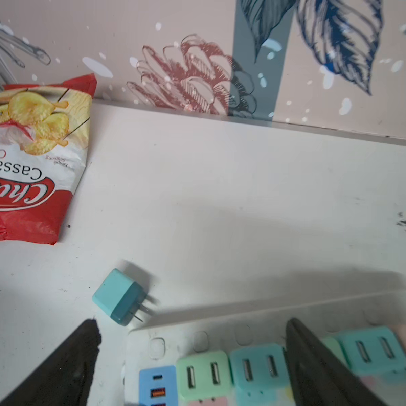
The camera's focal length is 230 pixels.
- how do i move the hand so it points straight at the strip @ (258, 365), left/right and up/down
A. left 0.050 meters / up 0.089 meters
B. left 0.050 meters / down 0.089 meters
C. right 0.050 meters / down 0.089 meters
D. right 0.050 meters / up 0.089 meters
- C
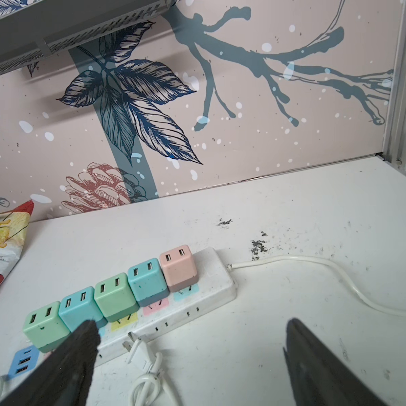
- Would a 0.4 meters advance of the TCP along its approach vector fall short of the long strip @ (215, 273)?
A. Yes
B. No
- B
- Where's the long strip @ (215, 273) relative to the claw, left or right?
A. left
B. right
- B
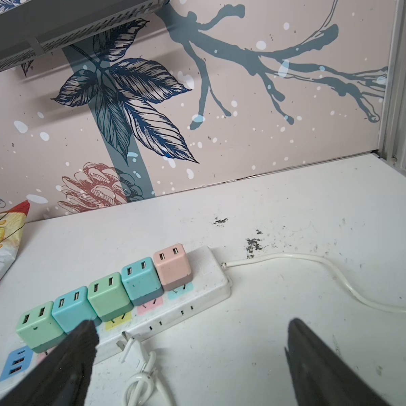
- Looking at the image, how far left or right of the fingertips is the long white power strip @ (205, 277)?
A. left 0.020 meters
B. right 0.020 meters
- B
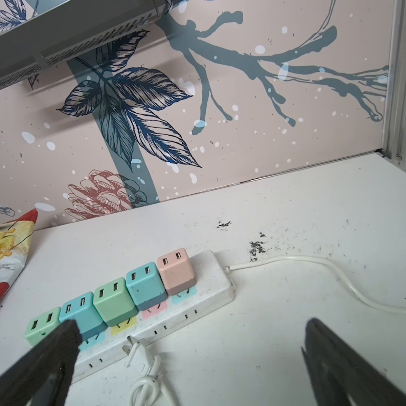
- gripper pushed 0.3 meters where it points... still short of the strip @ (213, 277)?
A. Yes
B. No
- B
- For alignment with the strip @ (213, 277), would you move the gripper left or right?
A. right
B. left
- A
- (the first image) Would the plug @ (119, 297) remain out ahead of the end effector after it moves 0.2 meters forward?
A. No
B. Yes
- A
